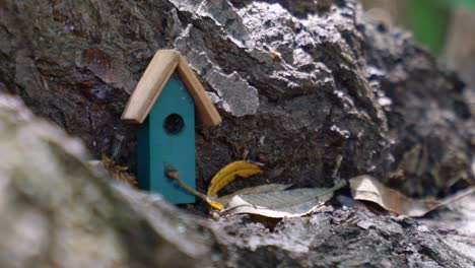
### Need depth of the wooden gable roof at (159, 82) from the camera. (Unit: m) Roughly is fine.
0.44 m.

### Range to the teal painted birdhouse at (168, 125)? (Unit: m) Roughly is fine.
0.47 m.

### From this vantage point, how far off is the dry leaf at (281, 202)? (Unit: m) Roughly is fine.
0.48 m.

### The yellow dried leaf at (231, 175): more than 1 m from the lens or not? Answer yes or no.
No.

### Measure how much further back pixel (64, 32) is relative to pixel (32, 203). (Unit: m) Roughly is fine.
0.13 m.

### what depth is pixel (126, 155) at
(Unit: m) Roughly is fine.
0.46 m.

### How far back from the lens is pixel (294, 165)? (Unit: m) Roughly is fine.
0.52 m.

